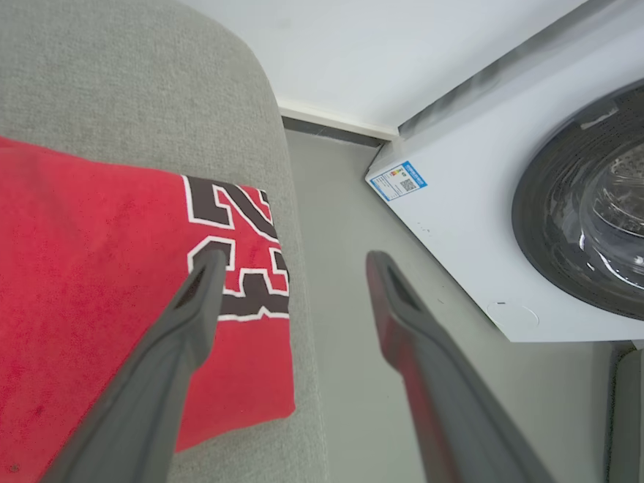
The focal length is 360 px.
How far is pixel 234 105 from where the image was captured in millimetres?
271

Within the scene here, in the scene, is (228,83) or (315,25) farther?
(315,25)

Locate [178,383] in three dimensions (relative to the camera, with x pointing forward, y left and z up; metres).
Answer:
(0.070, 0.029, -0.029)

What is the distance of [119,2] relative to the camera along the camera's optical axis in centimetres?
23.4

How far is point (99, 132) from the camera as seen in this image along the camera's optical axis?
0.637 ft

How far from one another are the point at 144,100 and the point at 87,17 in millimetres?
70

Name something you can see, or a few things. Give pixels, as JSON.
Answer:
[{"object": "washing machine", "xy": [462, 202]}, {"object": "floor", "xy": [337, 202]}, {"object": "printed number", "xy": [236, 202]}]

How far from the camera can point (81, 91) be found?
7.72 inches

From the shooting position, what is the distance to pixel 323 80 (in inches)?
22.03

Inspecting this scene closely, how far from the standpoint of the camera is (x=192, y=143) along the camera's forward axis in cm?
23.2

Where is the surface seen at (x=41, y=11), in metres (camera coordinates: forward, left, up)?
(0.199, 0.172, 0.142)

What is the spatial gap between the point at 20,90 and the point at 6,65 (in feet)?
0.06

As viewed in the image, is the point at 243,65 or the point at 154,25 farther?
the point at 243,65

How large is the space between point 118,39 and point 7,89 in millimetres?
83

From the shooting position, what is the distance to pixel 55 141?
0.582 ft

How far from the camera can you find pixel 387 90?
2.001ft

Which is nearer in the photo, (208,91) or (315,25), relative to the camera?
(208,91)

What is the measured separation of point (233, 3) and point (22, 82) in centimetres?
31.8
